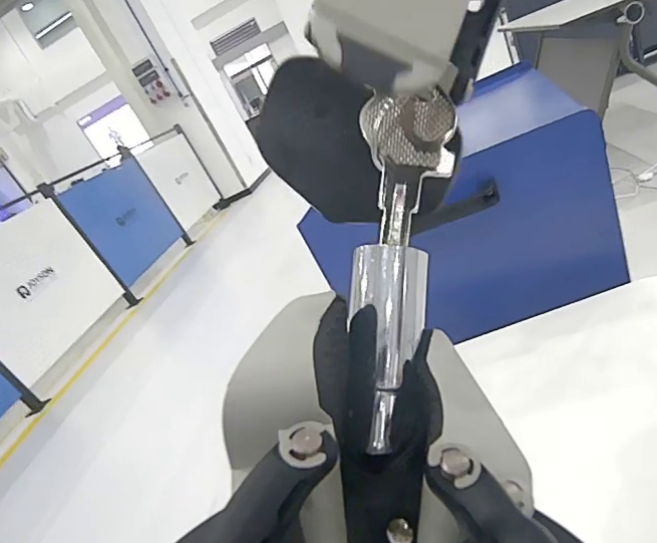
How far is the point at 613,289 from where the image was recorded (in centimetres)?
58.6

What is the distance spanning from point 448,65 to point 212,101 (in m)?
6.119

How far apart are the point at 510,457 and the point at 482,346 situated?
560 mm

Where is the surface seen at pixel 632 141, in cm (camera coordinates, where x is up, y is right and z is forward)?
(72.3, 164.8, 252.6)

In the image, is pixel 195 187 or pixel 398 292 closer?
pixel 398 292

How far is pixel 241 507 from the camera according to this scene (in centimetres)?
7.4

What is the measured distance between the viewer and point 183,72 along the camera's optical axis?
17.814 feet

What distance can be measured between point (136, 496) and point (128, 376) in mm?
1311

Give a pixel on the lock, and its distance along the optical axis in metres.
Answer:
[388, 308], 0.112 metres

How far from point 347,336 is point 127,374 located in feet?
10.680

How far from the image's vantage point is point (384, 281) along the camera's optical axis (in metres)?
0.114

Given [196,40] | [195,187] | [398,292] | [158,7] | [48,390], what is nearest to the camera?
[398,292]

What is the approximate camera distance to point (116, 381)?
3017 mm

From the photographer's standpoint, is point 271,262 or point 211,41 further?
point 211,41

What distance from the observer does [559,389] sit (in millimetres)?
481

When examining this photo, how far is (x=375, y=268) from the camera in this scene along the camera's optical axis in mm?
116

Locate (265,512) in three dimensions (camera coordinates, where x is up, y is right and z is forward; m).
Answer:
(-0.038, -0.010, 0.073)

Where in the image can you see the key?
(405,134)

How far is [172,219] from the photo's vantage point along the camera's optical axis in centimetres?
557.6
